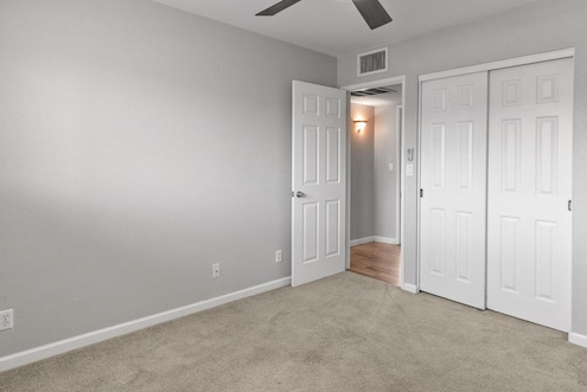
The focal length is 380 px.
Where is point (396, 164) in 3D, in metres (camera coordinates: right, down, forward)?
(1.67, -0.52, 6.13)

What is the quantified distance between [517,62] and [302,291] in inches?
110

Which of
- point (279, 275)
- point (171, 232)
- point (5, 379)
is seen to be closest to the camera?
point (5, 379)

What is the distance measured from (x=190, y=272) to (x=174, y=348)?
737 millimetres

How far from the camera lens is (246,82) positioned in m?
3.64

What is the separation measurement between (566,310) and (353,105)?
4130 millimetres

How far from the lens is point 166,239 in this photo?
3.20 metres

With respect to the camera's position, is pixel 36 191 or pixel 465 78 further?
pixel 465 78

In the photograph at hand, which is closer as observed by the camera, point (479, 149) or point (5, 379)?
point (5, 379)

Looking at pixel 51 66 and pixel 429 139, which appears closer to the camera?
pixel 51 66

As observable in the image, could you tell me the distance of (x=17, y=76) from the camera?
2472 millimetres

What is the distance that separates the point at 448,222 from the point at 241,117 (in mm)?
2187

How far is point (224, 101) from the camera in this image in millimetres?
3486

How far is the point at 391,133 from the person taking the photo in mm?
6208

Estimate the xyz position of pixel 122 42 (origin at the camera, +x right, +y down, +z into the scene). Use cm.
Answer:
(-127, -115, 289)

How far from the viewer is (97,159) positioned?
9.22ft

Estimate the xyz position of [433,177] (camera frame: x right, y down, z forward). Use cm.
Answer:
(135, -18, 365)

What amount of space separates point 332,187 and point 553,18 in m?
2.49

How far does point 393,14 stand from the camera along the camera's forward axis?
3145 mm

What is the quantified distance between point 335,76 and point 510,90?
6.53 ft

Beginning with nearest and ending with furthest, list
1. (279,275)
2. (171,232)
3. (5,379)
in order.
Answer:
(5,379) → (171,232) → (279,275)

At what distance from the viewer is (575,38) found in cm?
267

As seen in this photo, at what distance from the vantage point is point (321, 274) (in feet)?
14.0
